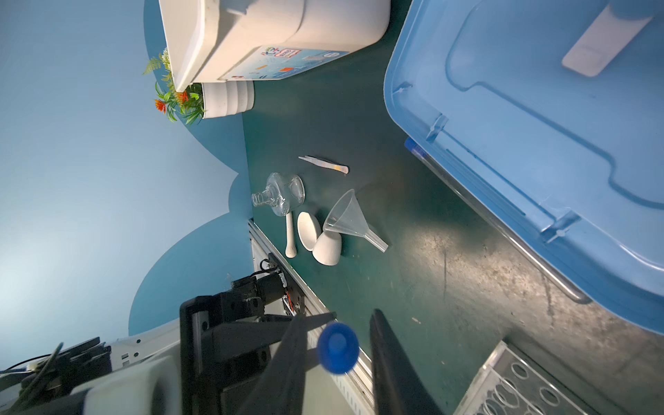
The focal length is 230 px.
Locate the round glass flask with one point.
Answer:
(283, 194)

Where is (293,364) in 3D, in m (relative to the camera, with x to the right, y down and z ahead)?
(-0.012, 0.048, 0.069)

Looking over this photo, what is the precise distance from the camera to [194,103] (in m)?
0.513

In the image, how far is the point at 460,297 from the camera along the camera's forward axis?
0.217 meters

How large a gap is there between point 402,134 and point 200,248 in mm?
775

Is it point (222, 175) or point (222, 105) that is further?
point (222, 175)

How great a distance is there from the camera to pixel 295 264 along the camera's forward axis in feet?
1.766

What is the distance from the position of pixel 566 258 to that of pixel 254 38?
0.261 m

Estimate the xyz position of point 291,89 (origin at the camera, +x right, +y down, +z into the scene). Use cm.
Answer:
(-7.6, -16.5, 41.3)

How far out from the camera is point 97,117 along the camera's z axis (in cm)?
56.3

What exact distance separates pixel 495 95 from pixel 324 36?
0.471 ft

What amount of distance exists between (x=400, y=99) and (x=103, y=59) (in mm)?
718

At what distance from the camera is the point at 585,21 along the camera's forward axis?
0.409 ft

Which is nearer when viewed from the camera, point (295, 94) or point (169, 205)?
point (295, 94)

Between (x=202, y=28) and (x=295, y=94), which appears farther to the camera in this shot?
(x=295, y=94)

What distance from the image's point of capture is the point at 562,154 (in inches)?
5.57

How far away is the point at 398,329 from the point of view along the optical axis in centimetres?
29.4

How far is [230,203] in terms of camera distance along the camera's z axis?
0.788 meters
